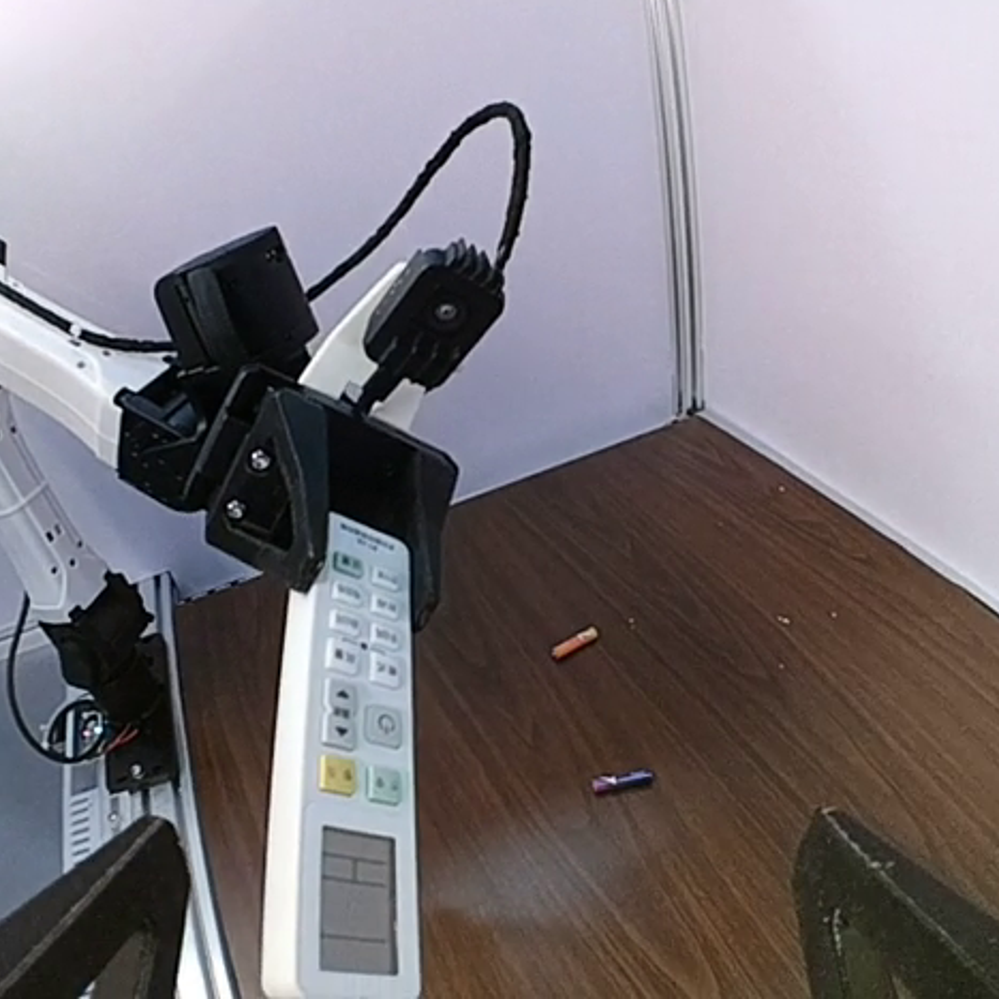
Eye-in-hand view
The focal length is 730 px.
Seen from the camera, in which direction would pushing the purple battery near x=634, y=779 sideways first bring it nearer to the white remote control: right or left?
left
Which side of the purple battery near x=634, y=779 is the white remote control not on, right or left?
right
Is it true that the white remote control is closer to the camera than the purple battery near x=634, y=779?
yes
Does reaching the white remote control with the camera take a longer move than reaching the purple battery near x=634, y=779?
no
